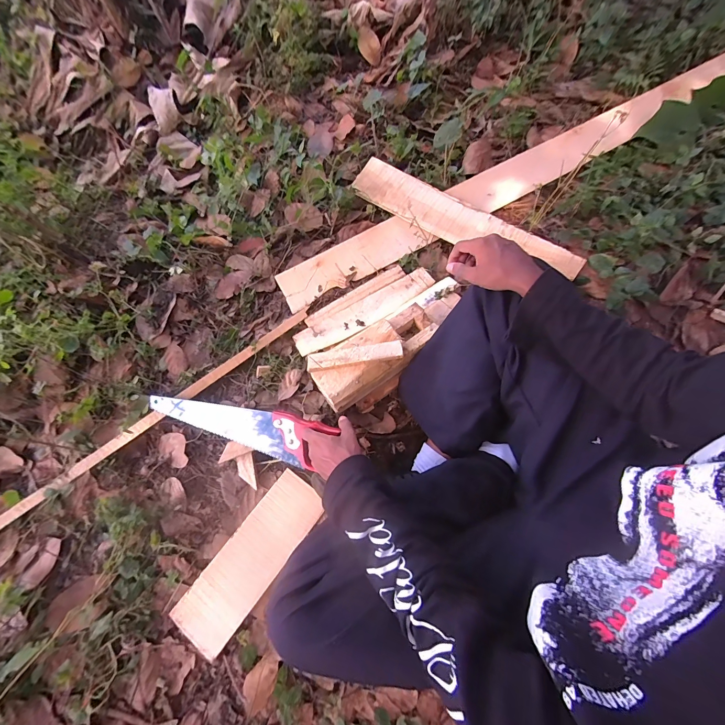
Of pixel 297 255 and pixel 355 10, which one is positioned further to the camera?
pixel 355 10

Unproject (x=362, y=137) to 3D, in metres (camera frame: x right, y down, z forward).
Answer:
(0.001, -0.631, 0.932)

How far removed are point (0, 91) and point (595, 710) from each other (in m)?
2.252

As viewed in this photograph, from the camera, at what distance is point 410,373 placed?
672 millimetres

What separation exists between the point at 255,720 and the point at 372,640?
1.113 feet

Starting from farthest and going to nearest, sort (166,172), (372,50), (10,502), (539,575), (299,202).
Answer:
(372,50) > (166,172) > (299,202) > (10,502) > (539,575)

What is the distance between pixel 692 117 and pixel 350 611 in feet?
4.634

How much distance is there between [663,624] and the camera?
9.17 inches

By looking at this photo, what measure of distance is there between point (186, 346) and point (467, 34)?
1306mm

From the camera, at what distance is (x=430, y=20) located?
44.36 inches

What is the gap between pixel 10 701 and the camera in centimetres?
53.9

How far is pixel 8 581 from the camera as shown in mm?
598

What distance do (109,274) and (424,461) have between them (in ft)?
2.757

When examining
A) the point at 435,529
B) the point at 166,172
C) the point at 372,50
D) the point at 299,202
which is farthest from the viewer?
the point at 372,50

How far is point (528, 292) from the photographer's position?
0.462m

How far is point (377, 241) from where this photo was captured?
0.827m

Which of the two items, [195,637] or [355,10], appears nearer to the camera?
[195,637]

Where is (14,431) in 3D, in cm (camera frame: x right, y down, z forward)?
(-70.9, 14.0, 67.7)

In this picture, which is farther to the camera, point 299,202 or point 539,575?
point 299,202

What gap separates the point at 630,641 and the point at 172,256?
1.008 m

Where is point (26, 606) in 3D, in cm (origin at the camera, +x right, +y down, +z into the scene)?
(-59.3, 43.1, 58.7)

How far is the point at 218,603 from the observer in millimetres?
586

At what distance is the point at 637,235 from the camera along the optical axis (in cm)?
72.2
